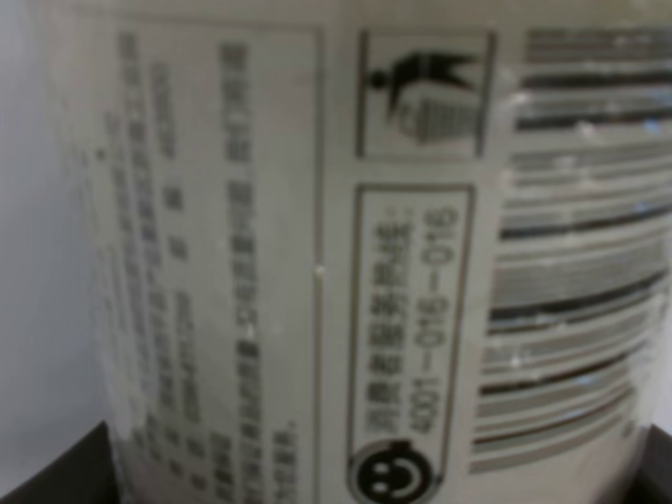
Hey, which is nearer the camera, the point at (201, 475) or the point at (11, 121)?
Answer: The point at (201, 475) is closer to the camera.
camera to the point at (66, 329) distance pls
Answer: About 0.135 metres from the camera.
What's the depth of the point at (24, 24) in this frame?
Answer: Its depth is about 0.119 metres.
What's the distance to the point at (26, 442) from the camera position?
Answer: Around 0.141 metres.
Estimate, in the real 3D scene, the distance from the point at (42, 166) to the point at (66, 329).
Answer: Approximately 0.034 metres.
